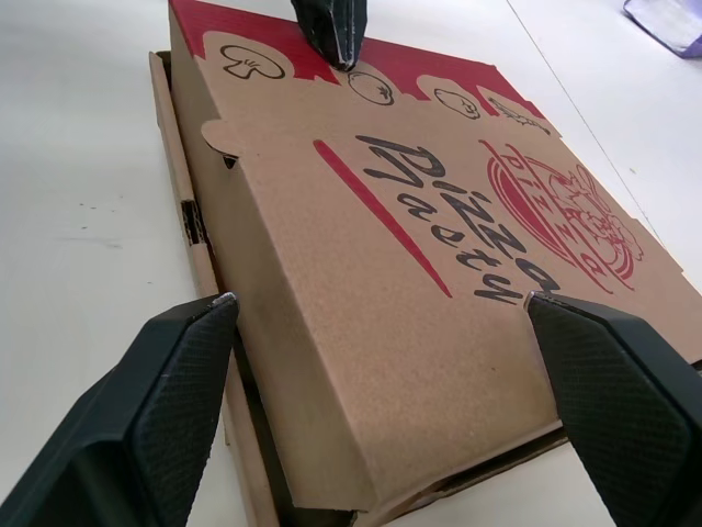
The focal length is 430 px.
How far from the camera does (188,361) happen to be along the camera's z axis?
0.240 ft

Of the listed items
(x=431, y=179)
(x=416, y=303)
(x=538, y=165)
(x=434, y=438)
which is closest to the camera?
(x=434, y=438)

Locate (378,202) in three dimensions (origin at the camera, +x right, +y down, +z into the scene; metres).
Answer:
(0.008, -0.017, 0.119)

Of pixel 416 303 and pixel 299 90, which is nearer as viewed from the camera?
pixel 416 303

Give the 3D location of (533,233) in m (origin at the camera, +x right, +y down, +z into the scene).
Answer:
(0.064, -0.011, 0.150)

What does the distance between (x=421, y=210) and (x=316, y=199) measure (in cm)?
3.4

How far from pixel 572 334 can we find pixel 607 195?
0.142 m

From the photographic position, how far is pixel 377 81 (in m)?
0.174

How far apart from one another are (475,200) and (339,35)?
8.4 cm

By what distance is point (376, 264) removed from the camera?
103mm

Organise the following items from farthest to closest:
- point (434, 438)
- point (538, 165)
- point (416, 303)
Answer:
point (538, 165) > point (416, 303) > point (434, 438)

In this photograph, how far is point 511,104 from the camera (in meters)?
0.222

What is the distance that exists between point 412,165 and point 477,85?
0.109m

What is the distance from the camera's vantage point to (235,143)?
0.371 feet

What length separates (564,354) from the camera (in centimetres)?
8.8

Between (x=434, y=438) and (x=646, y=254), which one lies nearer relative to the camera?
(x=434, y=438)

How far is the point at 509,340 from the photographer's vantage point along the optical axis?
0.102 metres

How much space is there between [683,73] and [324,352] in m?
0.587

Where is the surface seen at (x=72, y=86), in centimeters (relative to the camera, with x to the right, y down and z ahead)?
(-13.3, -8.6, 20.6)

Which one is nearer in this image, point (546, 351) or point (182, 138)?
point (546, 351)

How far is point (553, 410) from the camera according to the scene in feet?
0.300

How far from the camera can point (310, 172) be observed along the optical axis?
11.7 cm

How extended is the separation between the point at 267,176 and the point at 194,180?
0.050 m
